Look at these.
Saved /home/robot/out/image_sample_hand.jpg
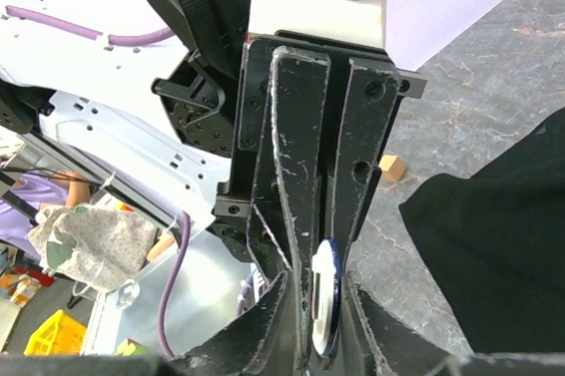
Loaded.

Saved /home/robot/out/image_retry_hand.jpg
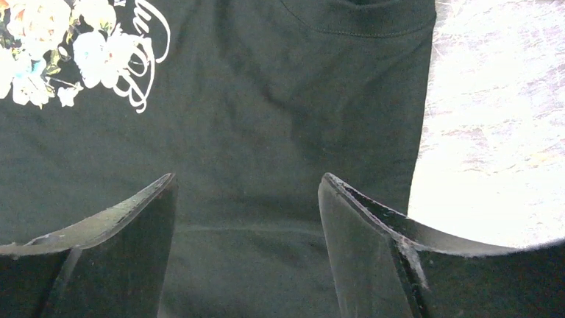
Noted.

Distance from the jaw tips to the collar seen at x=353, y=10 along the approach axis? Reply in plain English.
The gripper's remaining advance to be level with the collar seen at x=353, y=10 is 12.5 cm.

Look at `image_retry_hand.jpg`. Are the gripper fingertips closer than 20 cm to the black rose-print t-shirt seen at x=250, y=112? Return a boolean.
true

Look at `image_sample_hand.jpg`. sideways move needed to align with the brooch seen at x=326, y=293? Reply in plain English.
The off-center distance of the brooch seen at x=326, y=293 from the gripper centerline is 0.3 cm to the right.

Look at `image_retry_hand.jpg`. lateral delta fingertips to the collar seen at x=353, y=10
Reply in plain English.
Laterally, the collar seen at x=353, y=10 lies away from the gripper tips by 7.1 cm to the right.

